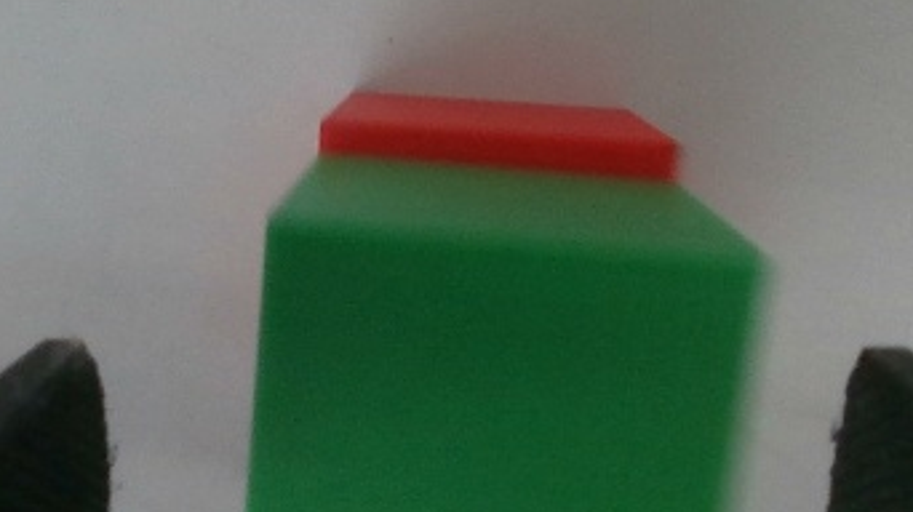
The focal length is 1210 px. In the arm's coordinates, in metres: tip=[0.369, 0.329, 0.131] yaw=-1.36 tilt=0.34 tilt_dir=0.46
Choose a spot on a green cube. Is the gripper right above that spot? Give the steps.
Green cube: at (497, 393)
Where the gripper would land: (480, 361)
Offset right in the image ~ 0.002 m
Offset up in the image ~ -0.004 m
Image right, in the arm's axes = (cos(yaw), sin(yaw)) = (cos(-1.36), sin(-1.36)) = (0.209, -0.978)
Image up, in the arm's axes = (-sin(yaw), cos(yaw)) = (0.978, 0.209)
Move = offset right * image right + offset up * image up = 0.002 * (0.209, -0.978) + (-0.004) * (0.978, 0.209) = (-0.003, -0.003) m
Goal = tip + move = (0.369, 0.329) + (-0.003, -0.003) = (0.366, 0.326) m
Length of the move = sqrt((-0.003)**2 + (-0.003)**2) = 0.004 m
Lined up (within 0.02 m)? 0.004 < 0.02, so yes
